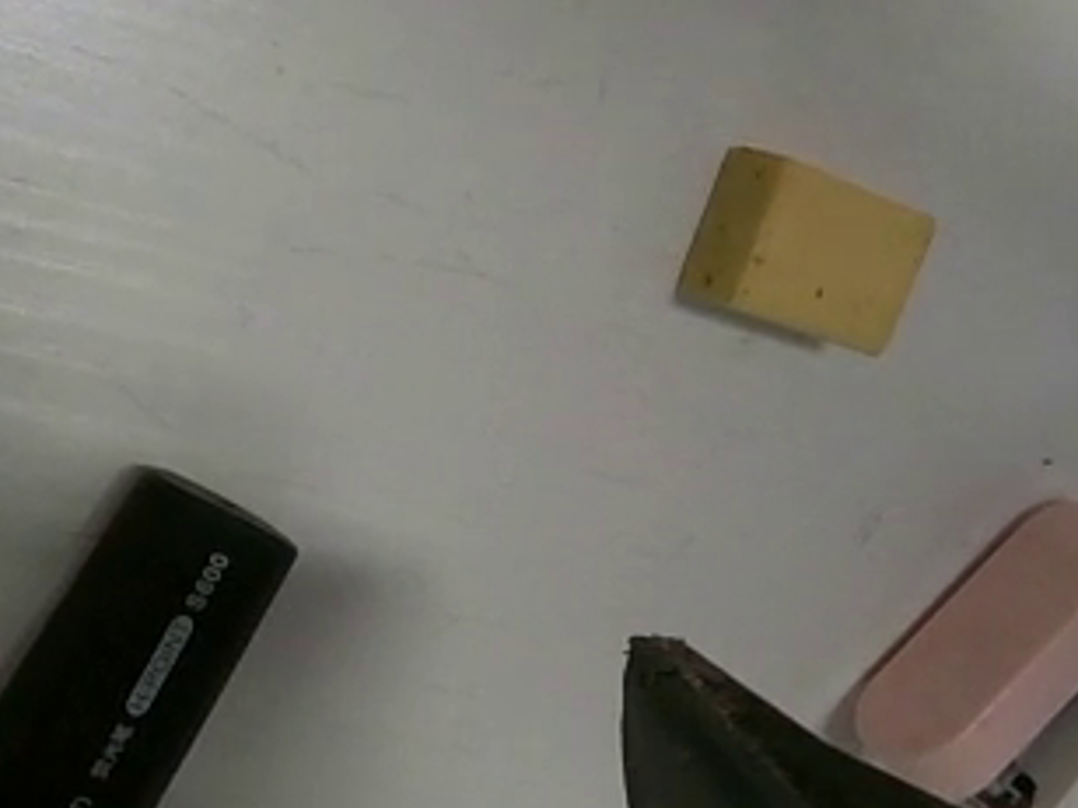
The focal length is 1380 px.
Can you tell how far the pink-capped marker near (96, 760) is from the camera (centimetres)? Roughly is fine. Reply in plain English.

The distance from the camera to the pink-capped marker near (96, 760) is 17 cm.

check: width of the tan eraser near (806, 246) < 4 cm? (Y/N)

Y

